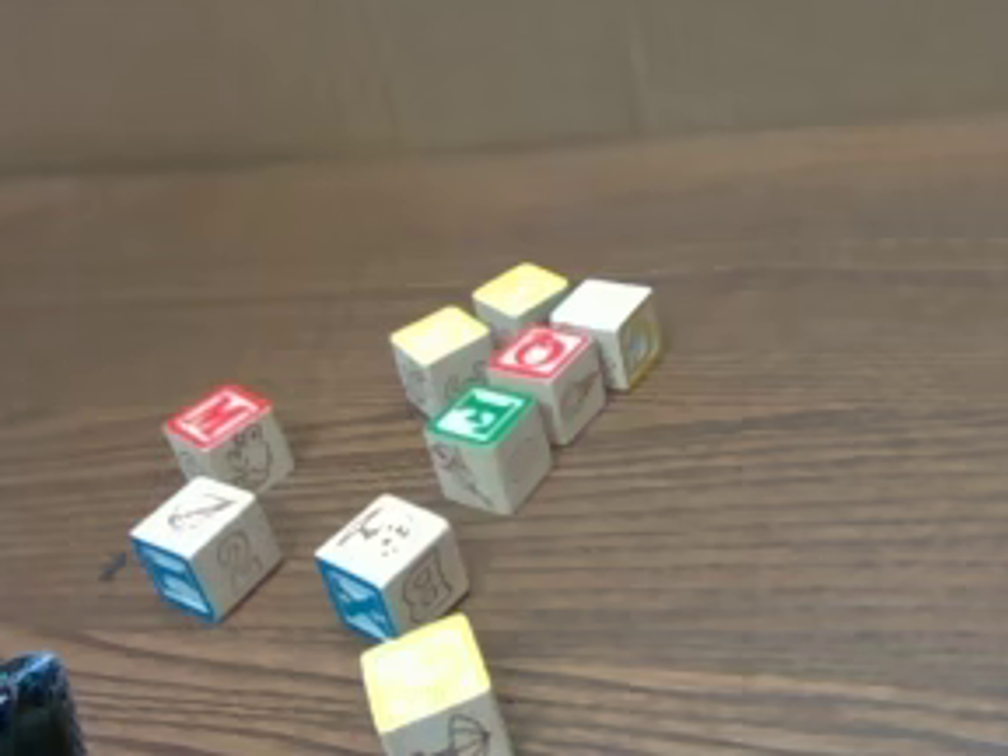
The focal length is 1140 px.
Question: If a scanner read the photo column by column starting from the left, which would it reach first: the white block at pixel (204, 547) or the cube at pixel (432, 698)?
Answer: the white block

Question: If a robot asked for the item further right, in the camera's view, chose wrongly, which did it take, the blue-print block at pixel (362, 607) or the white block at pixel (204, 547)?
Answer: the white block

